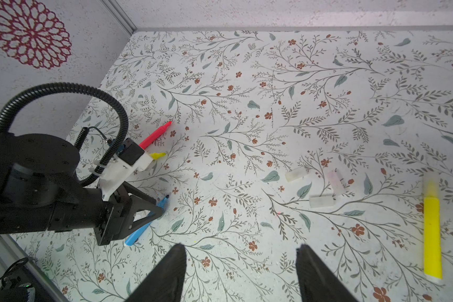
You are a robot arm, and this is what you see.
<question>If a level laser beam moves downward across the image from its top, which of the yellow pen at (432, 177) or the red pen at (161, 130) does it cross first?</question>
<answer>the red pen</answer>
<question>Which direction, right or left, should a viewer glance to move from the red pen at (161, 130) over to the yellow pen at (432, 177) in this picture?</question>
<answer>right</answer>
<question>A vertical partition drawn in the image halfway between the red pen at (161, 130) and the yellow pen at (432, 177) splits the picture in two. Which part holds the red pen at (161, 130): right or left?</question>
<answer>left</answer>
